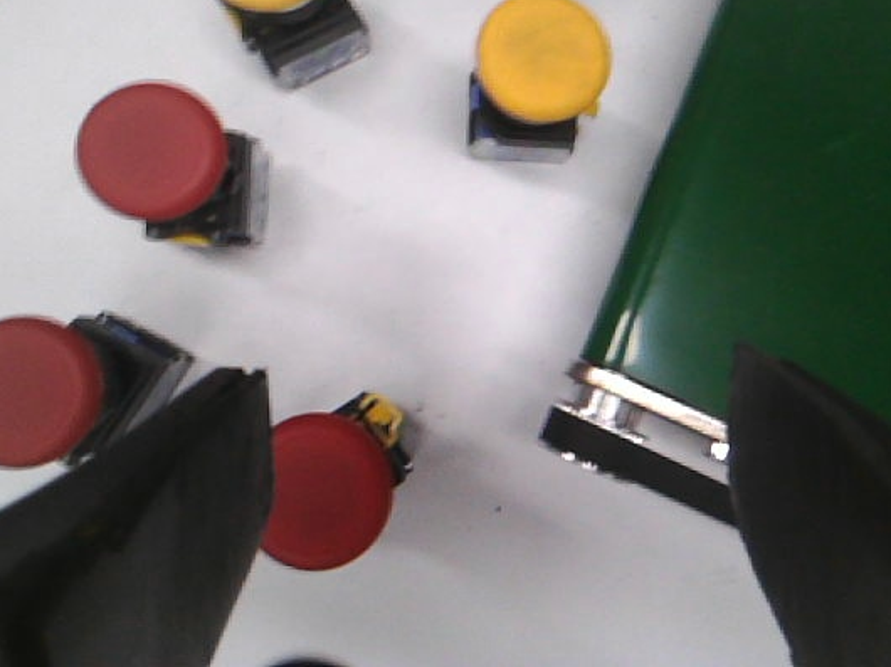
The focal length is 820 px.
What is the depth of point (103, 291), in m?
0.285
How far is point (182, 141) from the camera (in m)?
0.219
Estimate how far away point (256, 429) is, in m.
0.112
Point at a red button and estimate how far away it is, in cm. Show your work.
Position in the image: (152, 147)
Opposite edges: (86, 117), (218, 183)
Size in the image = √((218 - 86)² + (183 - 117)²) = 148 px
Real size ≈ 3.9 cm
Distance from the camera = focal length · real size / size in the image = 820 · 3.9 / 148 = 21.6 cm
